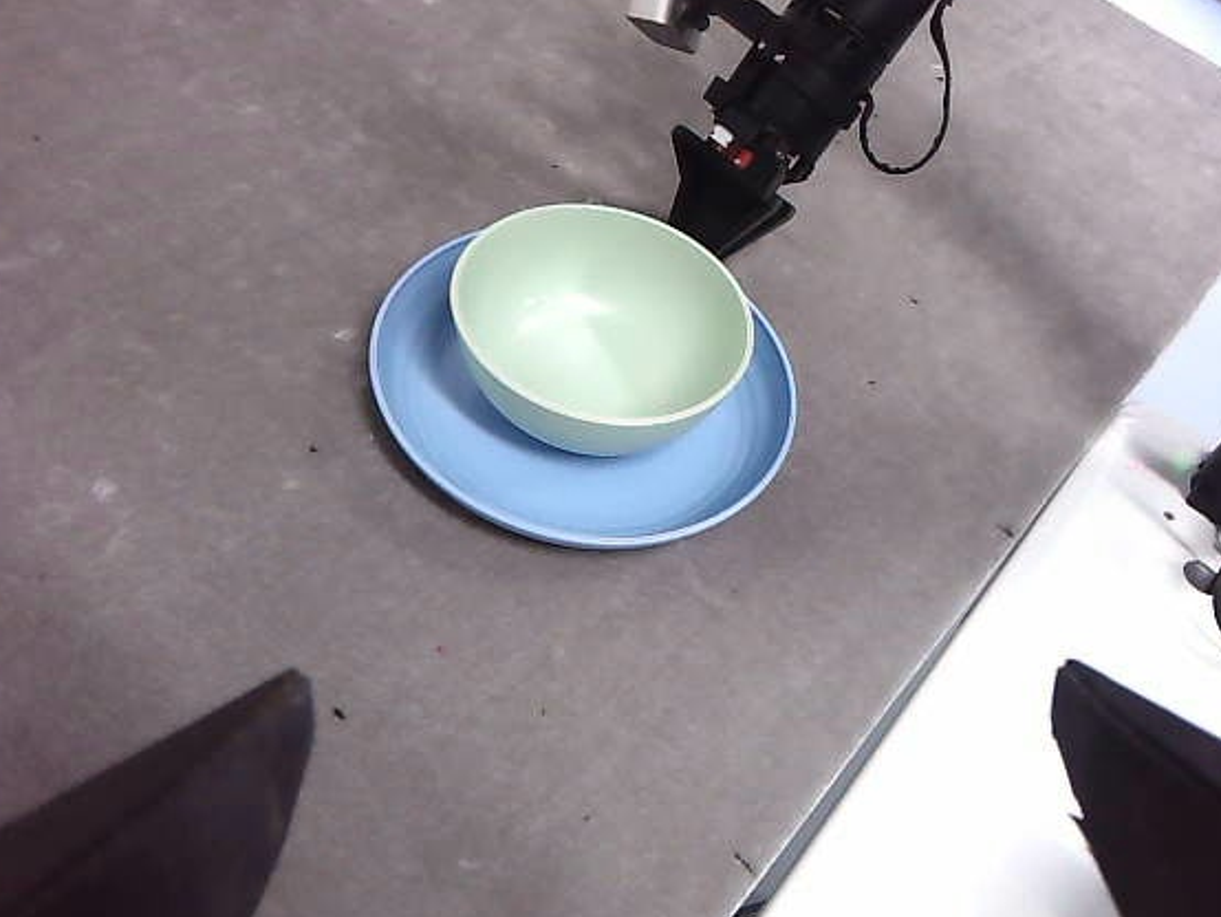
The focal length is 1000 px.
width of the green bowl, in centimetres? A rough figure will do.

13 centimeters.

